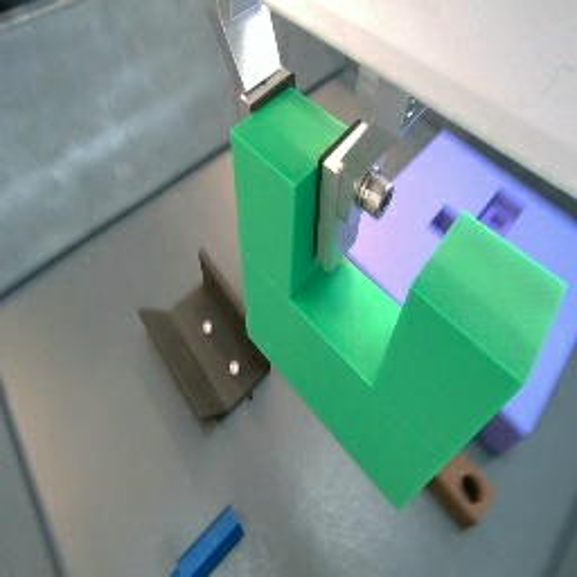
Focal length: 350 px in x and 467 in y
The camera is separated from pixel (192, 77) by 21in.
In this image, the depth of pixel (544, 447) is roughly 14in.
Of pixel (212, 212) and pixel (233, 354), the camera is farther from pixel (212, 212).
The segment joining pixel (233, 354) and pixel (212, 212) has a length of 7in.
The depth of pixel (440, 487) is 12in.
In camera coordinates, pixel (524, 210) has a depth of 17in.
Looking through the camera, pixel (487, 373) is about 3in away.
